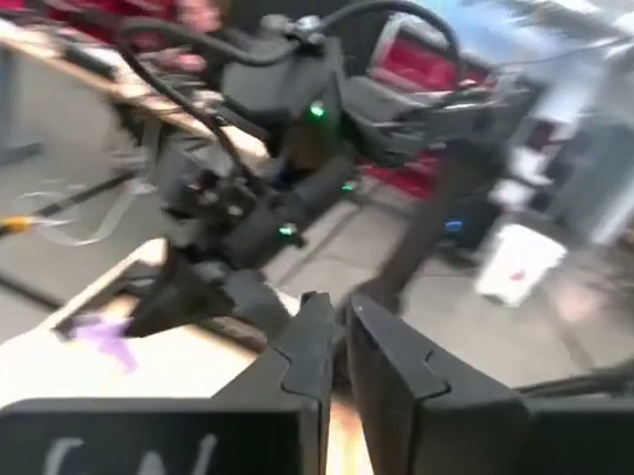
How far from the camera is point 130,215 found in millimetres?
2443

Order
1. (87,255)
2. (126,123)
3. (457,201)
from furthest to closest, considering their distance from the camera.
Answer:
(126,123) → (87,255) → (457,201)

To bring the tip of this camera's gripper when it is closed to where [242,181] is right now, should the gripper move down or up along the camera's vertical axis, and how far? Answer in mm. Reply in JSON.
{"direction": "up", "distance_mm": 56}

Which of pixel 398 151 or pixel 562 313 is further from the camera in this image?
pixel 562 313

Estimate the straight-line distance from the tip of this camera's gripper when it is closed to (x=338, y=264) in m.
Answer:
3.031

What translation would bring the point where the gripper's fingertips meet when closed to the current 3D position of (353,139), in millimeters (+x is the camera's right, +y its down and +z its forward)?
(20, -91, 202)

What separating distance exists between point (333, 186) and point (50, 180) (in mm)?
2643

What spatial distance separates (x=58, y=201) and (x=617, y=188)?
4.954 m

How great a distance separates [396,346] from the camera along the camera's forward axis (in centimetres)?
7.5

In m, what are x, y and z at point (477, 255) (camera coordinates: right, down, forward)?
(1.493, 0.167, 4.035)

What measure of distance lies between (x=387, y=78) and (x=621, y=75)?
7.097 ft

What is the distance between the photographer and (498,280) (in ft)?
12.168

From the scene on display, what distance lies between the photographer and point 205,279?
289 mm

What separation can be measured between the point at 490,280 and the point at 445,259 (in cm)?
45.5

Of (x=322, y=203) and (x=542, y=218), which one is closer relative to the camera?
(x=322, y=203)

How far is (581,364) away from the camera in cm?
332.2

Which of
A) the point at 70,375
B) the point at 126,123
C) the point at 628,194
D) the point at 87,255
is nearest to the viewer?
the point at 70,375

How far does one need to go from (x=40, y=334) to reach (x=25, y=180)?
2.365 metres

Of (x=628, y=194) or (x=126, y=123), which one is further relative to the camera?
(x=628, y=194)

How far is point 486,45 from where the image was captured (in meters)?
4.172

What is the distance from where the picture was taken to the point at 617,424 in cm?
3.5

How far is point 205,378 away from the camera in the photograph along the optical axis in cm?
56.4

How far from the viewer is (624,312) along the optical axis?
449.2 cm

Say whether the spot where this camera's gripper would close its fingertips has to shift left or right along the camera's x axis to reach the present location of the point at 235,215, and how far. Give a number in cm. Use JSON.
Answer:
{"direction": "left", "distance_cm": 6.1}

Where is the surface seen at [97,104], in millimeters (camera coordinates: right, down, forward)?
(-1942, -1171, 3689)

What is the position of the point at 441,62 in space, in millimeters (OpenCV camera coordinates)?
(1184, -1666, 4109)

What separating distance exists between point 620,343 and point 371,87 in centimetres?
459.0
